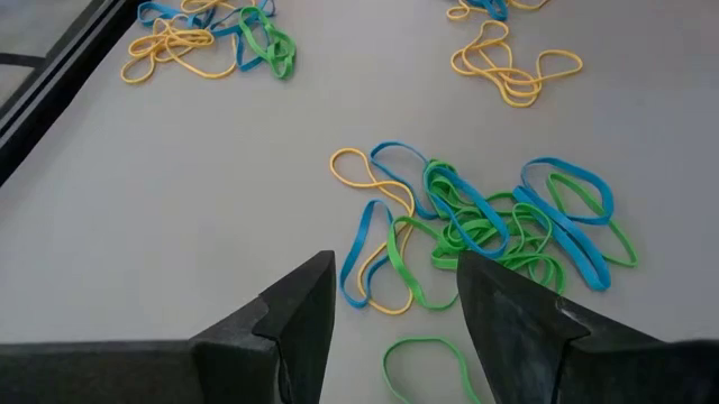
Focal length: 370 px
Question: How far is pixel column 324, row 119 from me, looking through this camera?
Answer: Roughly 305 mm from the viewpoint.

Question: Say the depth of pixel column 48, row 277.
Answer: The camera is 243 mm from pixel column 48, row 277.

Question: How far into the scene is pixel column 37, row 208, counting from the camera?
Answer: I'd estimate 270 mm.

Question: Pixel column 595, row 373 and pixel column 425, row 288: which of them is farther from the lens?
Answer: The farther one is pixel column 425, row 288.

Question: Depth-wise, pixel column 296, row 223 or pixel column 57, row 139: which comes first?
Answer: Looks like pixel column 296, row 223.

